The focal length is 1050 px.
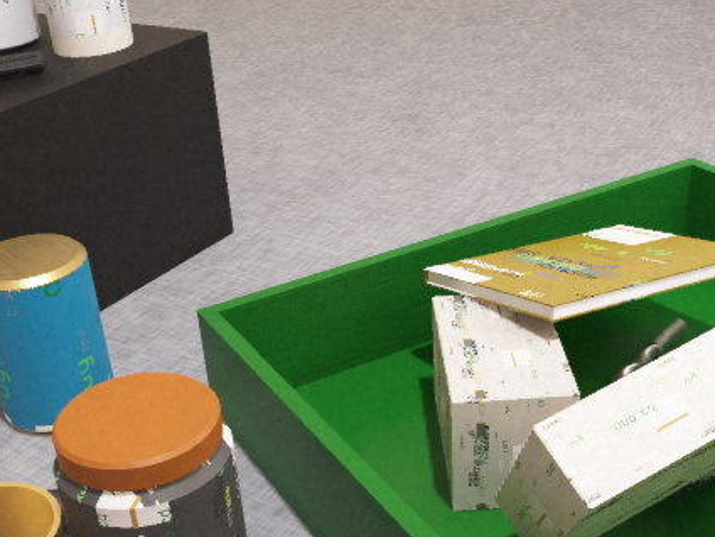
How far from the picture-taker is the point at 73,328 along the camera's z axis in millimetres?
633

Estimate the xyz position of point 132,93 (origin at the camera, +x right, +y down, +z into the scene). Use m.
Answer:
(-0.168, -0.130, 0.788)

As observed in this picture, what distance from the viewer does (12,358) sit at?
2.064 ft

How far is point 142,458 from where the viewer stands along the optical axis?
0.417 metres

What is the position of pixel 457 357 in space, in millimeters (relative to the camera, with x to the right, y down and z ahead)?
(54, 48, 569)

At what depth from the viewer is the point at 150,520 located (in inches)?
16.68

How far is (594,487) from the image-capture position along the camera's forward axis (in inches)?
16.51

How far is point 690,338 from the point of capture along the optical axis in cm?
70.9

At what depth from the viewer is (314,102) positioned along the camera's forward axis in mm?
1235

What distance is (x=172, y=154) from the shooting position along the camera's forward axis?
0.837 meters

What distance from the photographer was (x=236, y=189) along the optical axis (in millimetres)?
1009
